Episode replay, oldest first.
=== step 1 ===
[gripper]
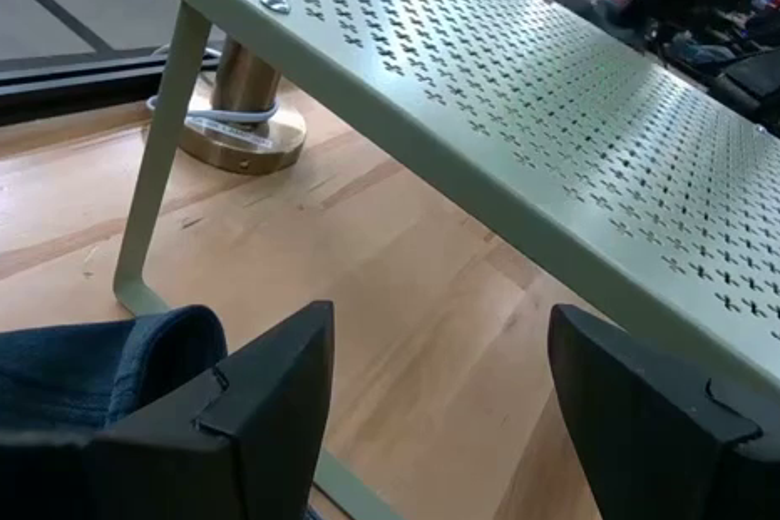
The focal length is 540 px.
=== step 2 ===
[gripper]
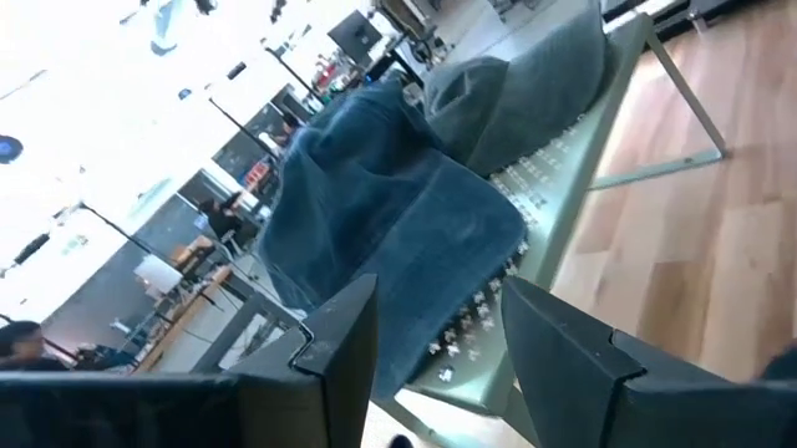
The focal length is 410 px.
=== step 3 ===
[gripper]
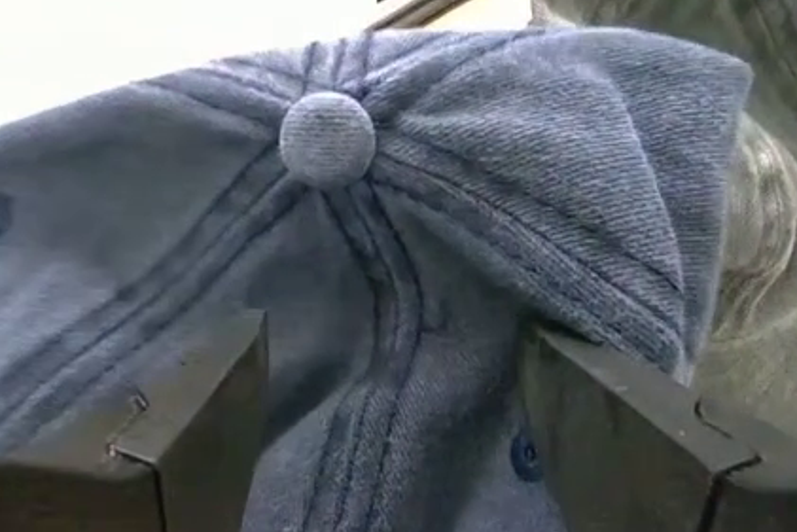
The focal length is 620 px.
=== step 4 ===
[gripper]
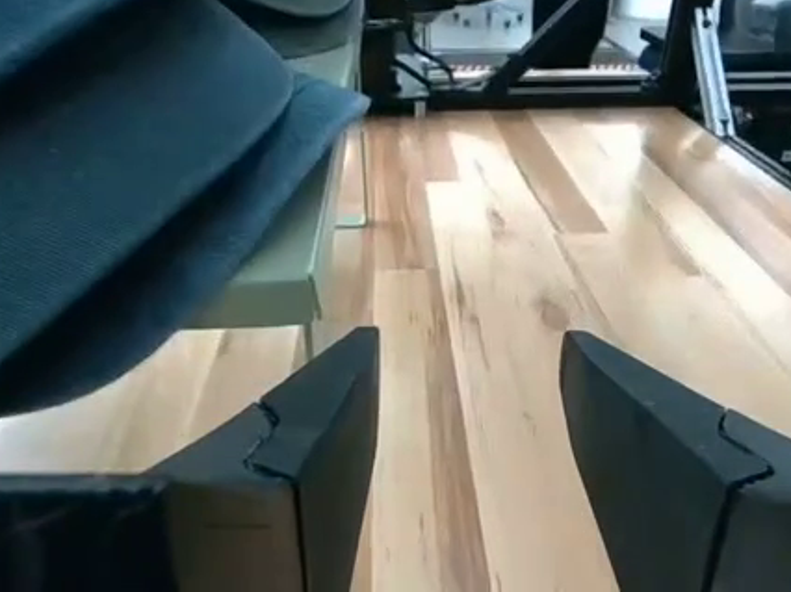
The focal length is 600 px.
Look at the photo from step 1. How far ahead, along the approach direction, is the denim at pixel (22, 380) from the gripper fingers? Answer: Approx. 5.8 cm.
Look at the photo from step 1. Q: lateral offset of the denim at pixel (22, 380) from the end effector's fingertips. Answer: That's 13.6 cm to the left.
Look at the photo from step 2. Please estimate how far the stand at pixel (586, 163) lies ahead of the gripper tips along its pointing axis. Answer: That'd be 13.3 cm.
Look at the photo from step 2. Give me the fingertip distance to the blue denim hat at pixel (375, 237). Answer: Distance is 14.1 cm.
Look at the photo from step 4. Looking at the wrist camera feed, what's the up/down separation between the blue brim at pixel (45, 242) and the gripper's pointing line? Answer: Roughly 2.2 cm up.
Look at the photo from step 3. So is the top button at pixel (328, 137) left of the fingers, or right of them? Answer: Should be left.
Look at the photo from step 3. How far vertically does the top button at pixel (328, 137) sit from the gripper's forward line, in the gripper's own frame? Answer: Shift 3.6 cm up to line up.
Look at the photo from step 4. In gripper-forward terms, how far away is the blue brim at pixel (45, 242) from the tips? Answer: 0.7 cm.
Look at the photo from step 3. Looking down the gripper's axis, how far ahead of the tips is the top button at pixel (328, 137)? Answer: Approximately 0.8 cm.
